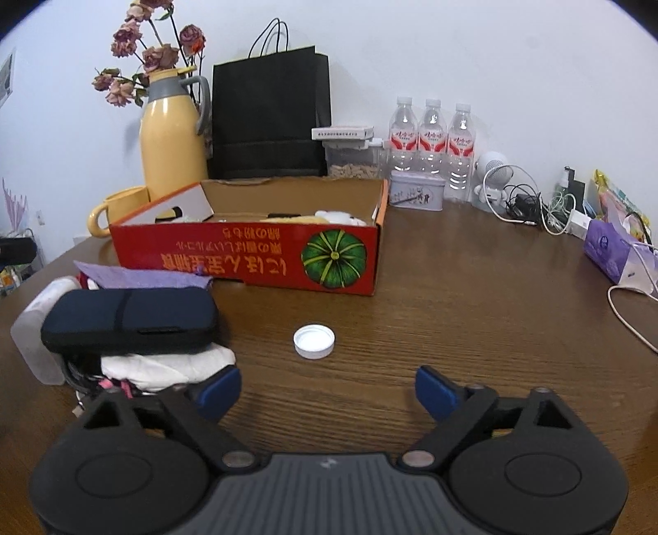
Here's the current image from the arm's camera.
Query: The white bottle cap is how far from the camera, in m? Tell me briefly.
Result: Maybe 0.222 m.
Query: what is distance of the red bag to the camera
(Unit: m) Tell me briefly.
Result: I don't see a red bag.
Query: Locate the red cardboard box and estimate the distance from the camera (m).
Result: <255, 259>, 0.287 m
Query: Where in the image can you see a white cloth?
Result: <164, 368>
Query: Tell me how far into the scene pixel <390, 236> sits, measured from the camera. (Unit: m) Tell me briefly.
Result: I'd say 0.426 m.
